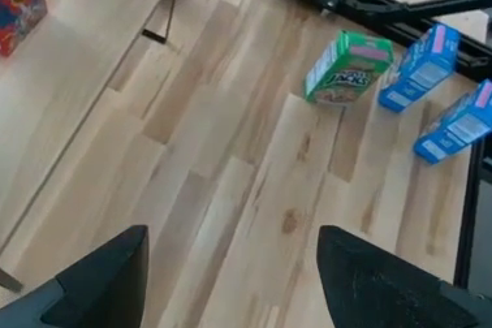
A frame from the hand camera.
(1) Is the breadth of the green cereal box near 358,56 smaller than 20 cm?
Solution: Yes
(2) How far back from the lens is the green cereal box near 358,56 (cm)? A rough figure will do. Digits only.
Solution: 56
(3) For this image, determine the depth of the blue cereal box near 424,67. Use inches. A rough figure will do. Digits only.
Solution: 23
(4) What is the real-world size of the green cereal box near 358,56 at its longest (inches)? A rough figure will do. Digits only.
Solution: 5
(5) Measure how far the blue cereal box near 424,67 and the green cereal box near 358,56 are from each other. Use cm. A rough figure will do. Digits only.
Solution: 11
